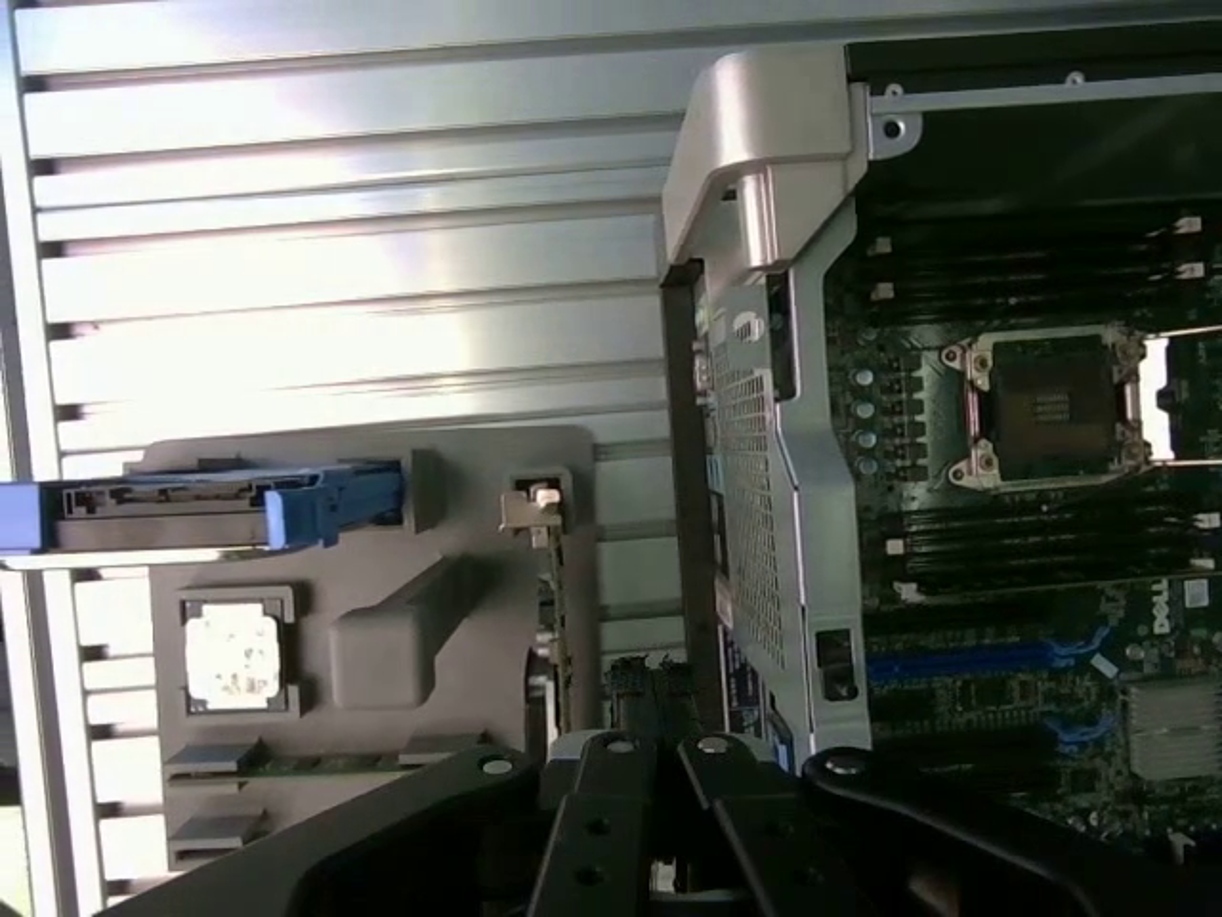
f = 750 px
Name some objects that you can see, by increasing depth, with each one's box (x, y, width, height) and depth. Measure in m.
1. CPU processor: [941, 325, 208, 166]; 0.353 m
2. CPU processor: [181, 586, 119, 130]; 0.354 m
3. gray foam tray: [137, 426, 464, 409]; 0.370 m

